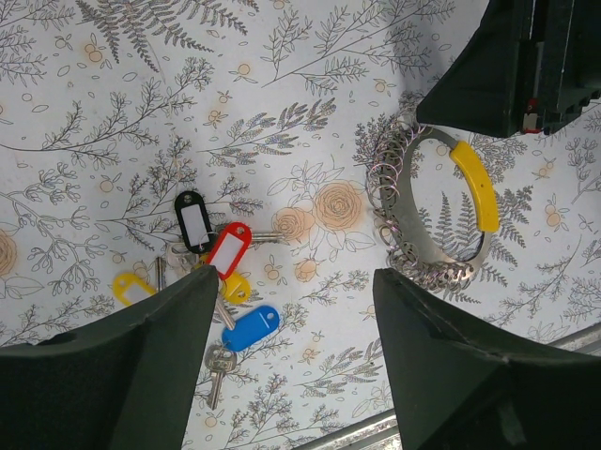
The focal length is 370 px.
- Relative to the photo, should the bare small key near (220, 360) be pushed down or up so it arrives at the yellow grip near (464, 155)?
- Up
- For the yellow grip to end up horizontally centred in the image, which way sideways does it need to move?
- Left
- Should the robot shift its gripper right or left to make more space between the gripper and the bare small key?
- Right
